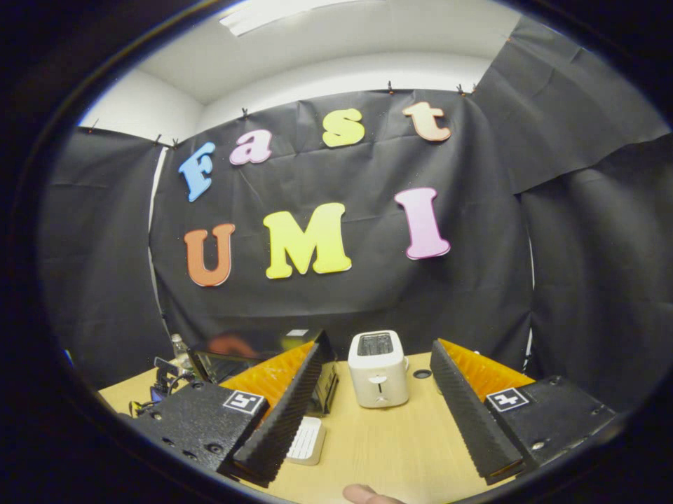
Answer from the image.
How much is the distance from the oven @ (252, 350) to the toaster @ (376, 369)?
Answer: 0.292m
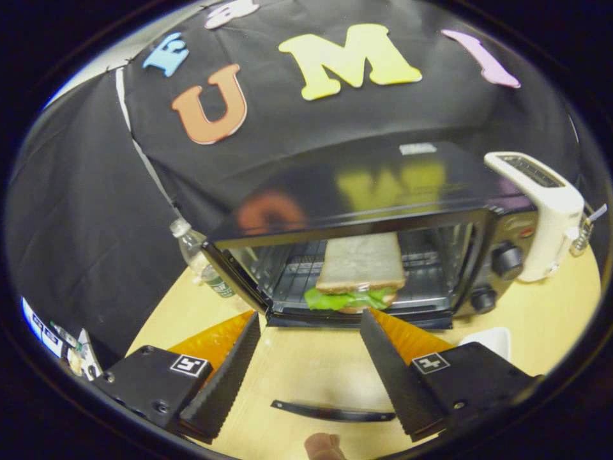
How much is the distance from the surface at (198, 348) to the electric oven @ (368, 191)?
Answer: 0.219m
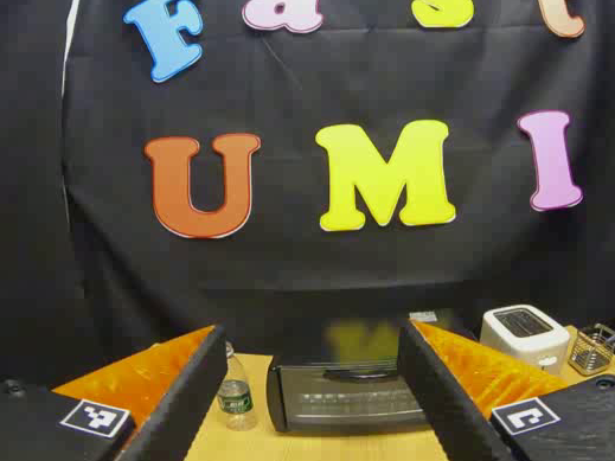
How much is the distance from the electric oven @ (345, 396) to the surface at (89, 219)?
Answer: 0.803m
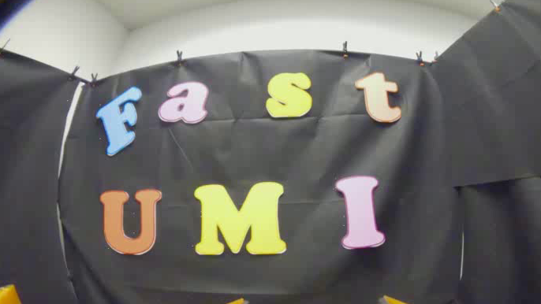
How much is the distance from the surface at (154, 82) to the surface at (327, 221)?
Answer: 1.070m
